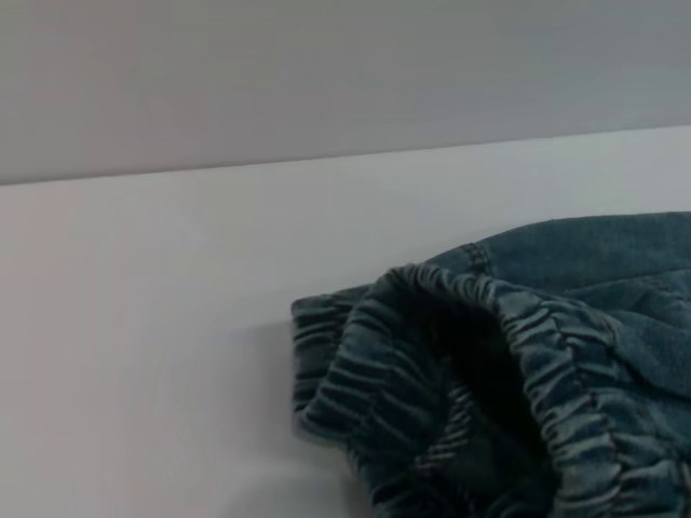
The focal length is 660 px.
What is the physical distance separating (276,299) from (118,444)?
103 millimetres

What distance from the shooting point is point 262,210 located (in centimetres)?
38.7

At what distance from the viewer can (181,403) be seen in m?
0.306

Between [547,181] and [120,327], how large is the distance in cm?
26.3

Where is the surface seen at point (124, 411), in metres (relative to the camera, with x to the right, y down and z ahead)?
(-0.098, 0.069, 0.303)

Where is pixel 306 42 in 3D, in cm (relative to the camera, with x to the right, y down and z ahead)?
(-1.7, -11.6, 35.1)

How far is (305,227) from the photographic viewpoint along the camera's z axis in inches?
14.95

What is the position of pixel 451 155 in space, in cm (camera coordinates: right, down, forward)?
(7.2, -6.7, 42.1)

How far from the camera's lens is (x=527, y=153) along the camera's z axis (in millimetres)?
424

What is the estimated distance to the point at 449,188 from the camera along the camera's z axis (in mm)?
403

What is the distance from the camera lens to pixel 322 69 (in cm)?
36.5

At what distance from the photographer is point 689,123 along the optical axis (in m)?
0.442

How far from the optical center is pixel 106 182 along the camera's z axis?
0.397 meters

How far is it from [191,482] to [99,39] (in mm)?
219

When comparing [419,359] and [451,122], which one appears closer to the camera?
[419,359]

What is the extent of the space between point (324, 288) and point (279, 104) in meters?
0.111

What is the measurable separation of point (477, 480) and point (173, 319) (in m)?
0.168

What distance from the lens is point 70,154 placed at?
381mm

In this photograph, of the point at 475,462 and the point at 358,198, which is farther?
the point at 358,198

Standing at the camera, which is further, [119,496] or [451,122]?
[451,122]

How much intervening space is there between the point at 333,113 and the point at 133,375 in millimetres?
185
